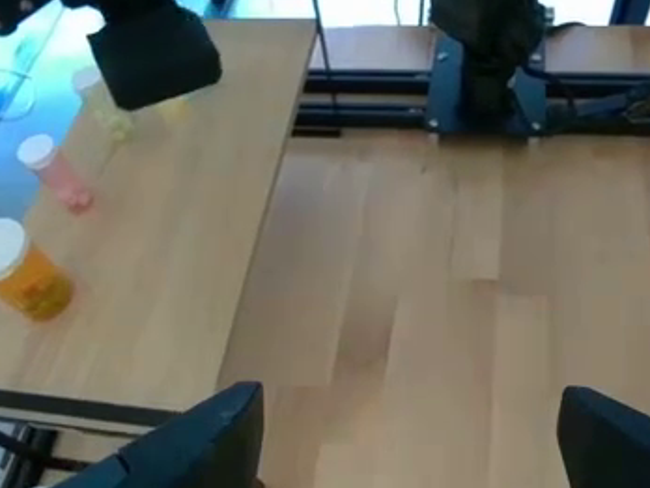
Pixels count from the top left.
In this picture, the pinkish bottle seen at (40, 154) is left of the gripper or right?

Easy: left.

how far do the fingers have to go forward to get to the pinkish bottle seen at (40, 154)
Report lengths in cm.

Roughly 34.8 centimetres ahead of the tips.

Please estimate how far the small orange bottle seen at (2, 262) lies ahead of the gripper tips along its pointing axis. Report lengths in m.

0.276 metres forward.

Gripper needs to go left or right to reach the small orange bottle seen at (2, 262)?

The answer is left.

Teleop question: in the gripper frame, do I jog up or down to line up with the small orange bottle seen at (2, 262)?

Move the gripper down.

